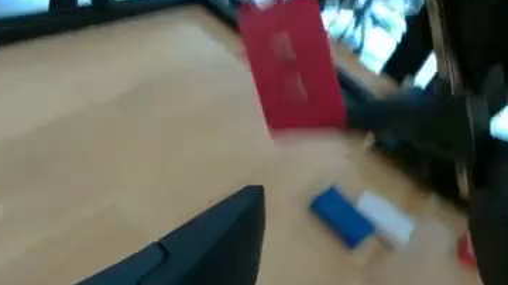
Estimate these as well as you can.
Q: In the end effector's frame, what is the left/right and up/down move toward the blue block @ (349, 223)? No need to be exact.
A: Move 1 centimetre to the right and 18 centimetres down.
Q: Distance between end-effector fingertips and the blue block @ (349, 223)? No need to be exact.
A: Around 34 centimetres to the blue block @ (349, 223).
